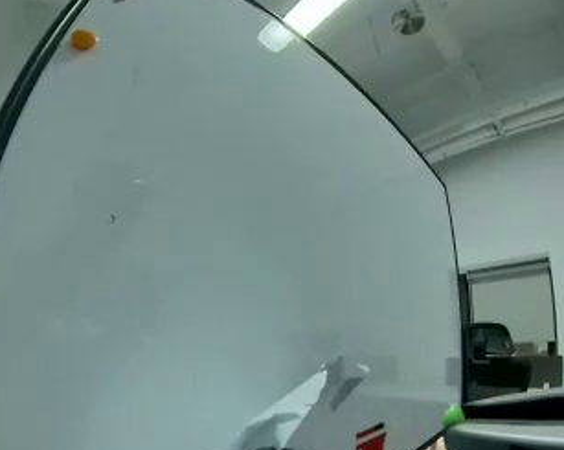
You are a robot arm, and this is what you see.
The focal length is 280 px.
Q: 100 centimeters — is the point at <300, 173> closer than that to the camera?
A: yes
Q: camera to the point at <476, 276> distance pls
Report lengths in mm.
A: approx. 2179 millimeters
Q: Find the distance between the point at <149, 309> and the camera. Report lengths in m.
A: approx. 0.222 meters
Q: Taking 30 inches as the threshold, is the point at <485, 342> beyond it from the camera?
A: yes
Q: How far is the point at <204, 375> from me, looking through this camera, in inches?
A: approx. 9.1 inches
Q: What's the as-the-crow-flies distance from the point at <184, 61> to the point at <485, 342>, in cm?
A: approx. 172.7 centimeters
